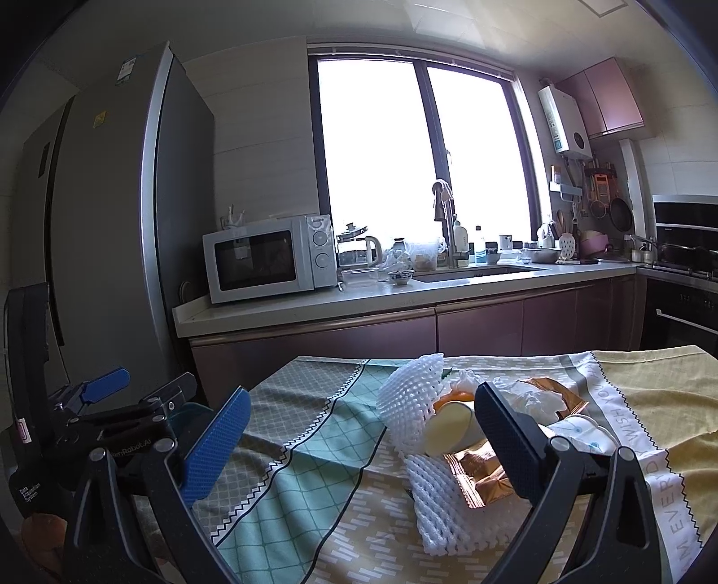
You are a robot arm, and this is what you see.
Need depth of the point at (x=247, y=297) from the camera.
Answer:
34.6 inches
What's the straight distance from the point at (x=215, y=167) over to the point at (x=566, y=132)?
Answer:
85.2 inches
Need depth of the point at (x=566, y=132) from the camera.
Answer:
46.0 inches
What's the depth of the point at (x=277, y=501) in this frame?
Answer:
8.2 inches
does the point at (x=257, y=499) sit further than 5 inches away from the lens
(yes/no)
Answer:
Yes
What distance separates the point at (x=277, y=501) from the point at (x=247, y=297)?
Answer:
30.4 inches
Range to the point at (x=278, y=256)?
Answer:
34.2 inches
